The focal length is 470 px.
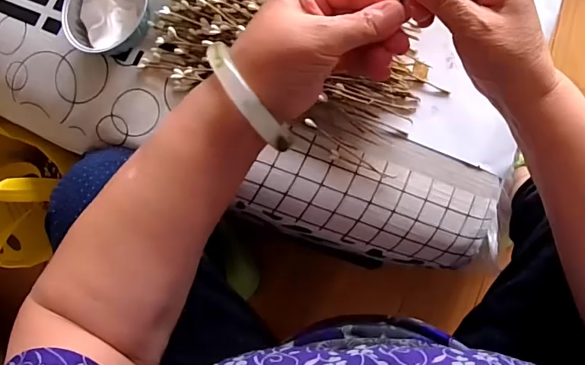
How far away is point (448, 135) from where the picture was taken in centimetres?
37.6

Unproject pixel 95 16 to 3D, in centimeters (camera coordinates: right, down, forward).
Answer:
(-17.7, -13.3, 36.2)

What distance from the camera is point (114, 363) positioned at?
0.27 meters

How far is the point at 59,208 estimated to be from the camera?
0.32 meters

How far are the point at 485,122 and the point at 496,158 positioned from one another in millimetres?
35

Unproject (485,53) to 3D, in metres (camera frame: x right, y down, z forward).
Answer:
(0.112, -0.075, 0.249)

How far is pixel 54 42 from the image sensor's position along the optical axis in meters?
0.38

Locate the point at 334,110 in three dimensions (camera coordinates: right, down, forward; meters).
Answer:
(0.033, -0.057, 0.361)

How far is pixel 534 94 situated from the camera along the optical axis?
0.820 feet

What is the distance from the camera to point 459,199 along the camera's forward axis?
0.38m

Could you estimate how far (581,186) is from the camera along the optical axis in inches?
10.06

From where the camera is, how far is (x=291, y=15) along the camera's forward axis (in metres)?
0.25

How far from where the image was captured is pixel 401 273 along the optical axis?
75.4 cm

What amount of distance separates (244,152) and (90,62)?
200mm
